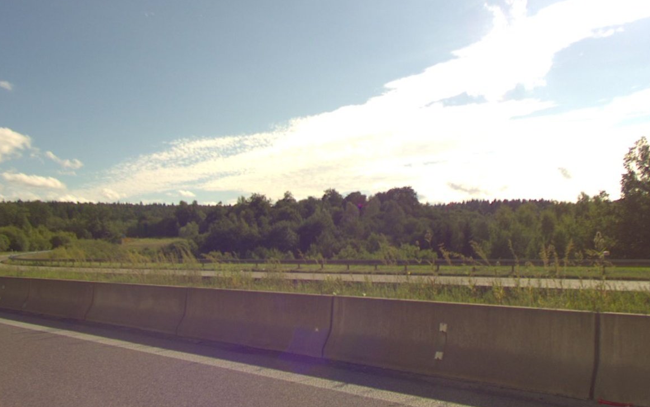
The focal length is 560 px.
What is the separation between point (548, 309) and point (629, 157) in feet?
206

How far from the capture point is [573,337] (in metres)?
5.67

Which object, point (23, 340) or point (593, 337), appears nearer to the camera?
point (593, 337)

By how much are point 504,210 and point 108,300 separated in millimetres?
73926

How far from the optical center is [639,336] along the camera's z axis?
5303 mm

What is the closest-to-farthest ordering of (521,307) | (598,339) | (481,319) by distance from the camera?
(598,339) < (481,319) < (521,307)

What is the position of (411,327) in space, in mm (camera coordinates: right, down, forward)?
(1076, 1507, 6922)

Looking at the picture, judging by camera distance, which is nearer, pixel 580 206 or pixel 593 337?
pixel 593 337

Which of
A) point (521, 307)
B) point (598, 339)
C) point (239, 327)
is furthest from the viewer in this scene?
point (239, 327)

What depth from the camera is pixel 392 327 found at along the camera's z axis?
7.07 metres

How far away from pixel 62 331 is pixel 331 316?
238 inches

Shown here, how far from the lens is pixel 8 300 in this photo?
15.2 m

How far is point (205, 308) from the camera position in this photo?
956 centimetres

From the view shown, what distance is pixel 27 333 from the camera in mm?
10301

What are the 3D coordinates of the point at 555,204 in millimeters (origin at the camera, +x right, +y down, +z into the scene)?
(32137, 160, 78185)

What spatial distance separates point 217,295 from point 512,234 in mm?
74945

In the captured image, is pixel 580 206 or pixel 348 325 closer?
pixel 348 325

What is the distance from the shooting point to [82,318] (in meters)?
12.1

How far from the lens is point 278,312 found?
8438 mm

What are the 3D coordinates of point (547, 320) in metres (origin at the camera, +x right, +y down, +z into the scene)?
(2.36, 1.21, 5.90)

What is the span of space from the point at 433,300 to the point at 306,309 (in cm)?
199

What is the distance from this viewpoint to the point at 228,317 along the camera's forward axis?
9.17 m

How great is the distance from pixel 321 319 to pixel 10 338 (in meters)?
6.07
